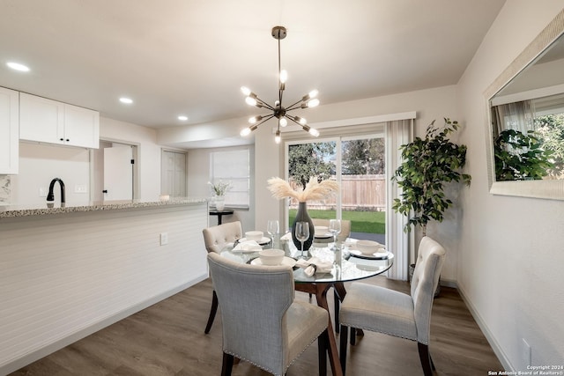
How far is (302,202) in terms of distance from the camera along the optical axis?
204 centimetres

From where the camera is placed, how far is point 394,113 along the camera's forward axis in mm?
3375

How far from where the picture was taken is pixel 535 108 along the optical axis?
1.29 m

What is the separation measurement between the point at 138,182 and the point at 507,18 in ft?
17.7

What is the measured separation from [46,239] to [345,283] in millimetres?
2897

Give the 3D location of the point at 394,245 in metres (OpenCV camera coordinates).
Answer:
(1.45, 0.74, 3.32)

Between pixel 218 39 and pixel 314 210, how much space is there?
2612 mm

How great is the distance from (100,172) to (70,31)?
390 centimetres

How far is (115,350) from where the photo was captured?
197cm

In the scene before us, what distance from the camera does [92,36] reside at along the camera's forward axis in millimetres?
2109

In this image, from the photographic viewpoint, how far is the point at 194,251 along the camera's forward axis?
3.28 metres

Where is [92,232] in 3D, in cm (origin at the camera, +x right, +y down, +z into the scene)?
(-163, 39, 221)

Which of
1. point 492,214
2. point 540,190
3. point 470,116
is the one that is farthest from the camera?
point 470,116

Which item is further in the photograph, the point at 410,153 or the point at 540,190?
the point at 410,153

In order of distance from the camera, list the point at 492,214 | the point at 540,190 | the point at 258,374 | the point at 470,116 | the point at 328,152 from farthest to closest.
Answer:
the point at 328,152 > the point at 470,116 > the point at 492,214 > the point at 258,374 > the point at 540,190

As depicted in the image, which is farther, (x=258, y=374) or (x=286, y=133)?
(x=286, y=133)

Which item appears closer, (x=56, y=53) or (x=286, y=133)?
(x=56, y=53)

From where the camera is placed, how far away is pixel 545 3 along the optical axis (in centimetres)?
129

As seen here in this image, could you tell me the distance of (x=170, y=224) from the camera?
9.64 feet

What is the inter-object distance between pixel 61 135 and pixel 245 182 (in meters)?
3.03

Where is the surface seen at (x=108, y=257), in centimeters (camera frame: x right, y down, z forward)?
(-158, 63, 234)

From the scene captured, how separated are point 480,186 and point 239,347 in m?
2.38

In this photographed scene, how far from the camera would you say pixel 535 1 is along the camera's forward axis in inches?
54.6
